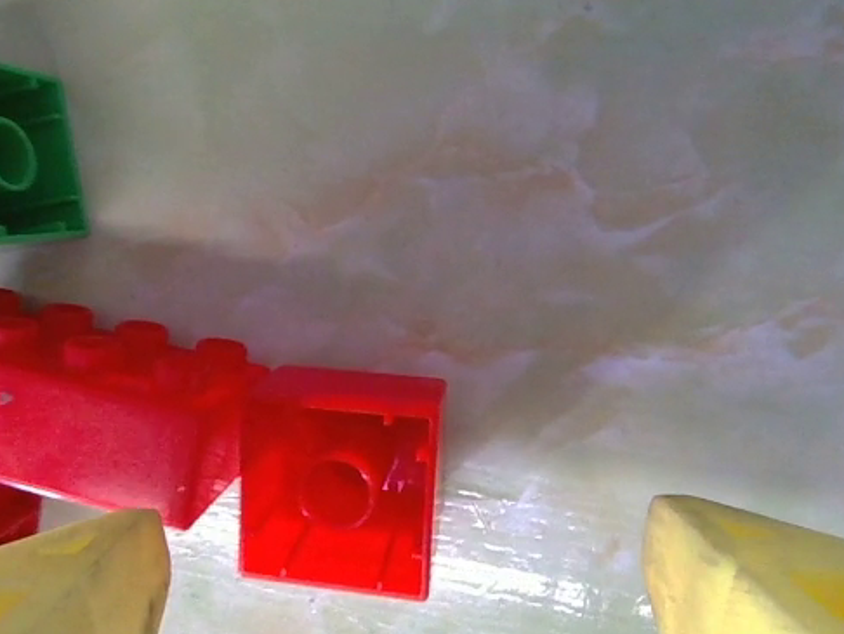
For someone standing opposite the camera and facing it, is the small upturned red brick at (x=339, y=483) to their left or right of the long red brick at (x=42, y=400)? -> Left.
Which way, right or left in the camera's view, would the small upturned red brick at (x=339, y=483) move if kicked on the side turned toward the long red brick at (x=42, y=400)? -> Right.
